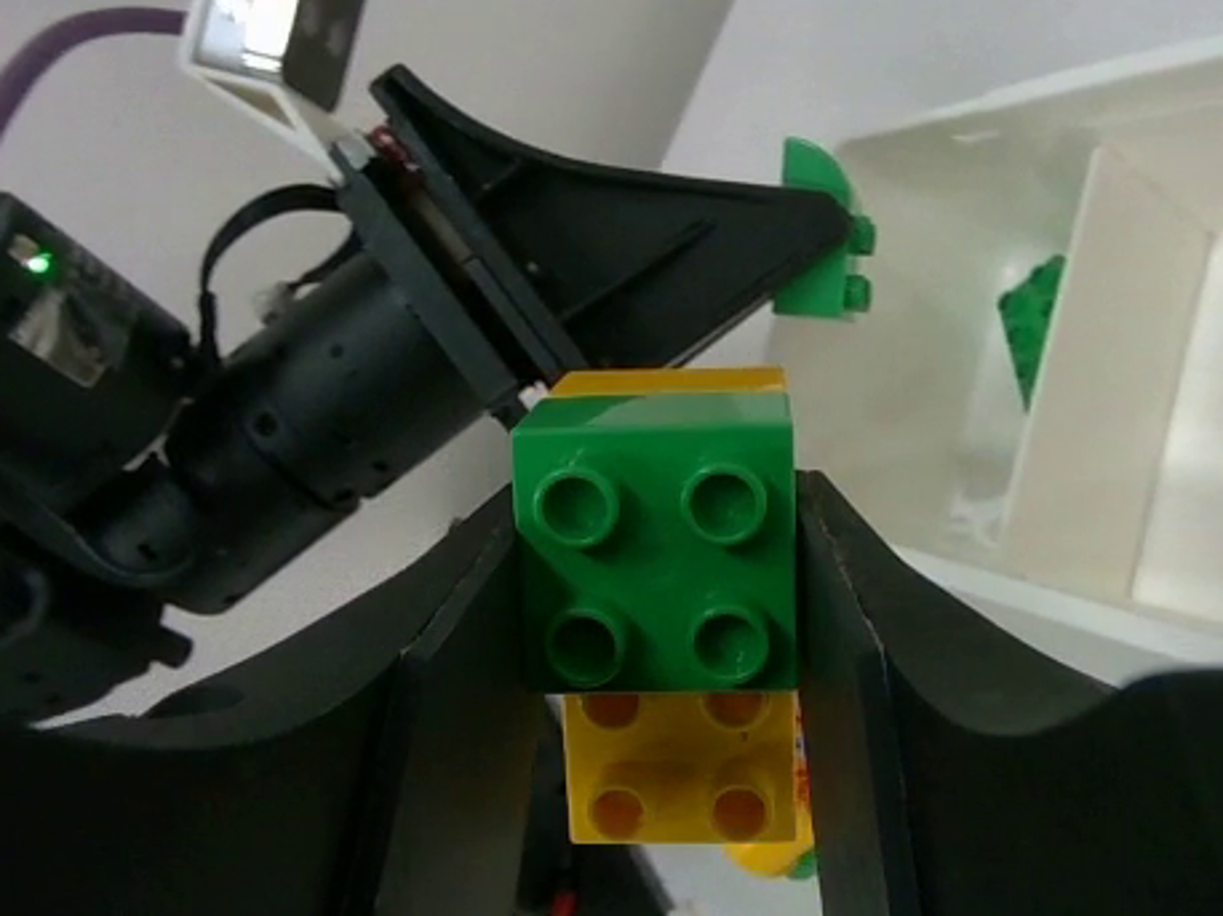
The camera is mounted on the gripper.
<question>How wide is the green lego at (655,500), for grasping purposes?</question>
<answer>I'd estimate 3.1 cm.</answer>
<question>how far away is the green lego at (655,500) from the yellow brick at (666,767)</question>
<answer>Close to 3.9 cm.</answer>
